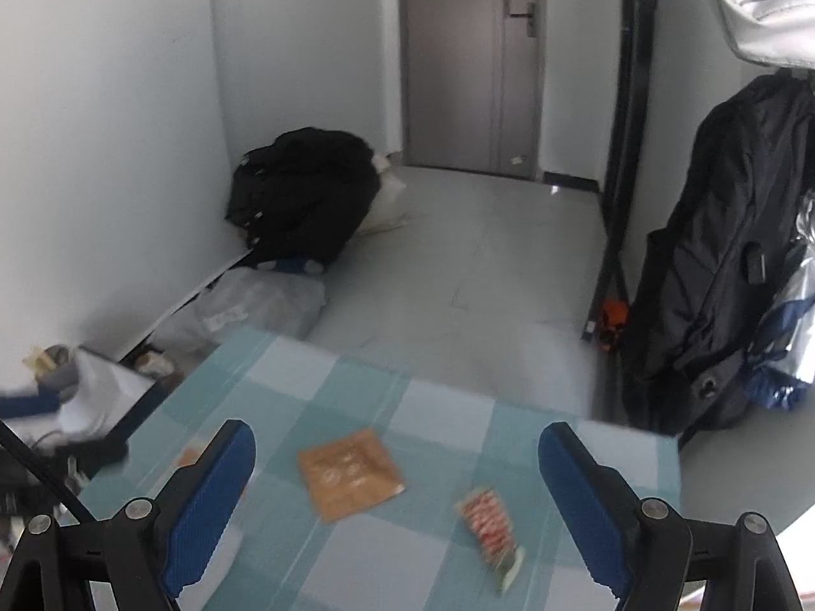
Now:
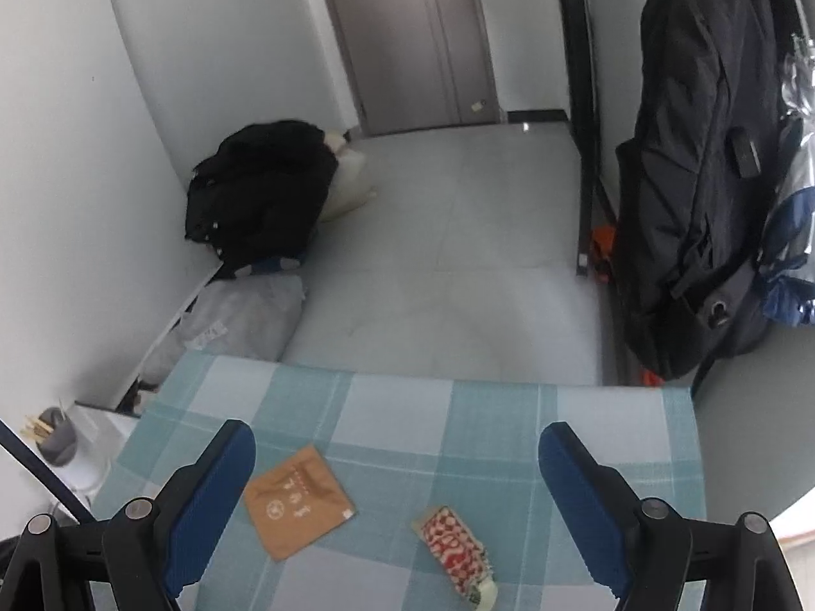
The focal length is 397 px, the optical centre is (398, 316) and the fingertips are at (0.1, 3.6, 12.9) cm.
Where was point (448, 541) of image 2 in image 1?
[486, 519]
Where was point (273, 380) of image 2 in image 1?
[334, 368]
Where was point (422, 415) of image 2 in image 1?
[467, 421]
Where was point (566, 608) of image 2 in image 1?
[571, 586]
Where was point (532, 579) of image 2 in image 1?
[546, 559]
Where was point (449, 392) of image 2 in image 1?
[492, 407]
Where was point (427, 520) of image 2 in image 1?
[470, 501]
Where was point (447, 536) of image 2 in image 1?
[485, 515]
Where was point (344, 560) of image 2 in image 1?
[390, 528]
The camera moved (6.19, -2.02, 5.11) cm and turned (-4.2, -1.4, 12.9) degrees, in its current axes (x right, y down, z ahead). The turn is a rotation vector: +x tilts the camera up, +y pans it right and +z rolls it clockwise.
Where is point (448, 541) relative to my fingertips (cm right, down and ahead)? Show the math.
In image 1: (486, 519)
Lens distortion: too large to triangulate
Depth: about 18.2 cm
Right of the camera: about 2.6 cm
Down from the camera: about 11.7 cm
Offset = (right, down, depth) - fingertips = (2.6, 11.7, 18.2) - (0.1, 3.6, 12.9) = (2.5, 8.1, 5.3) cm
Would closing now pinch that exact spot? no
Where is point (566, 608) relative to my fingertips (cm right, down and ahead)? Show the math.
In image 1: (571, 586)
Lens distortion: too large to triangulate
Depth: about 14.7 cm
Right of the camera: about 8.5 cm
Down from the camera: about 14.8 cm
Offset = (right, down, depth) - fingertips = (8.5, 14.8, 14.7) - (0.1, 3.6, 12.9) = (8.4, 11.2, 1.8) cm
Would closing now pinch that exact spot? no
